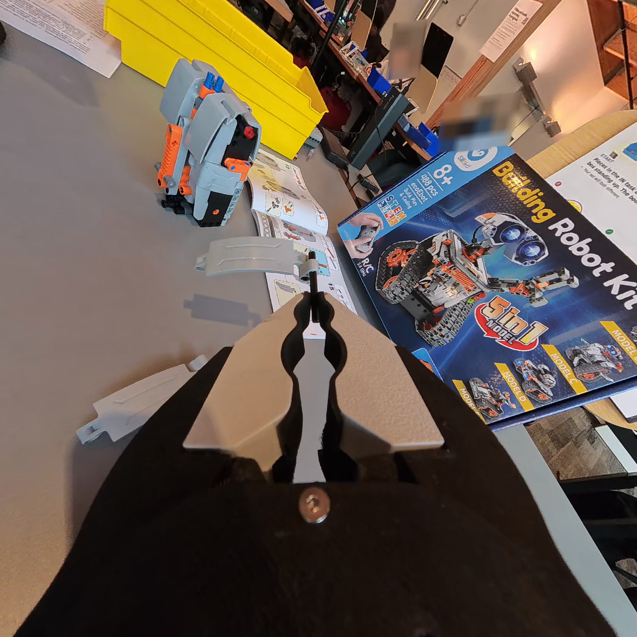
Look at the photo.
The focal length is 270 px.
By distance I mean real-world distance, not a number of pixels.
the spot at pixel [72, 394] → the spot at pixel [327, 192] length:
49.9cm
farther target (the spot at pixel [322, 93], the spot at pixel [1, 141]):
the spot at pixel [322, 93]
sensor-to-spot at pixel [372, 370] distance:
8.6cm
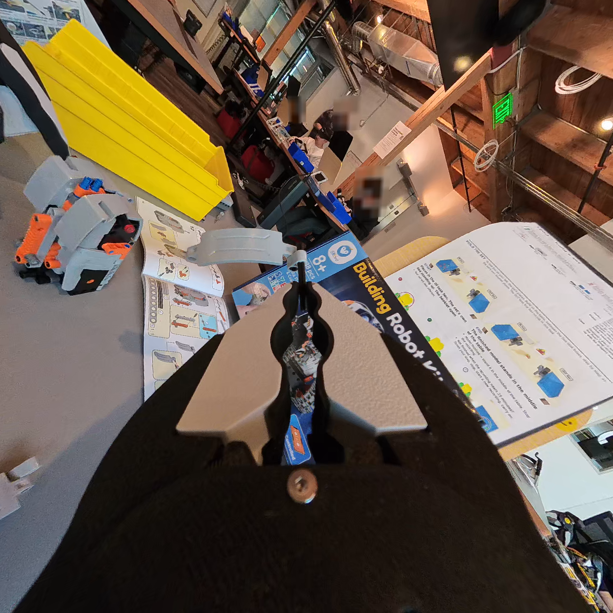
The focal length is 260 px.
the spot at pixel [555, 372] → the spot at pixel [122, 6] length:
186.2cm
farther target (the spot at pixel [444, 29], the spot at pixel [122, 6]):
the spot at pixel [444, 29]
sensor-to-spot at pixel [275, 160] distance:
382.8cm
